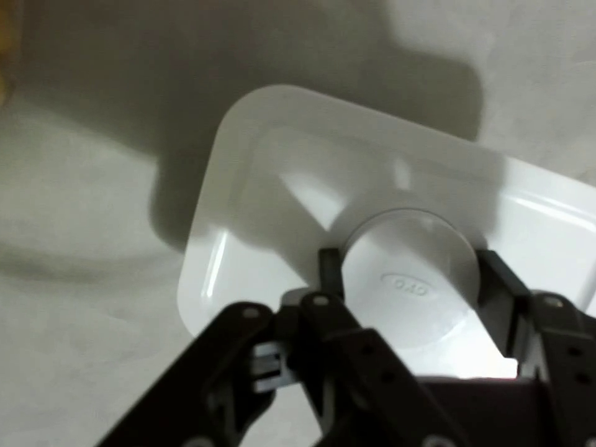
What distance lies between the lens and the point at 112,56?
0.583 ft

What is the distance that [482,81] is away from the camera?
22.2 cm

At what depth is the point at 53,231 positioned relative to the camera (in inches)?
7.81

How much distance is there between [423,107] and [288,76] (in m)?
0.069

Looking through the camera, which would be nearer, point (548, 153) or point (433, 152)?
point (433, 152)

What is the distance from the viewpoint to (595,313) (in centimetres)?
18.4

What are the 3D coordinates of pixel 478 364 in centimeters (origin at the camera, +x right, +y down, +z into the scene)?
(7.6, 5.9, 18.6)

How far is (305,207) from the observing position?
0.174 metres

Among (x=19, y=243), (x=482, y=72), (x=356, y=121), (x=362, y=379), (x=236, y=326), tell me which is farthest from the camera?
(x=482, y=72)

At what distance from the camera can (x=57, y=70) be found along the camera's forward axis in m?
0.175

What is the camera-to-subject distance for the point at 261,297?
188mm

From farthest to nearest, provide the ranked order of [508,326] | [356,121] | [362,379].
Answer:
[356,121]
[508,326]
[362,379]

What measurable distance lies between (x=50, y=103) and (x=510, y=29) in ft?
0.669

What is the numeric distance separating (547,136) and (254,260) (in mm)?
180

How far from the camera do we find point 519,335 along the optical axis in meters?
0.128

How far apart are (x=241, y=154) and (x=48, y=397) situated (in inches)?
6.32

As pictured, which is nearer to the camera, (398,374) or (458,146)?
(398,374)

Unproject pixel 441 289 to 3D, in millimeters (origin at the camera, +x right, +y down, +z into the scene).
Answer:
(52, 24, 162)

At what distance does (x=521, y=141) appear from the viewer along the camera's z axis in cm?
24.3

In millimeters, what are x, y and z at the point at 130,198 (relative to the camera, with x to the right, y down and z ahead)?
(-72, -11, 201)

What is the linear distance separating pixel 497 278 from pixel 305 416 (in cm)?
18.4

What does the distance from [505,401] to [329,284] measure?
6.1 cm

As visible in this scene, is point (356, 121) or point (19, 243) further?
point (19, 243)
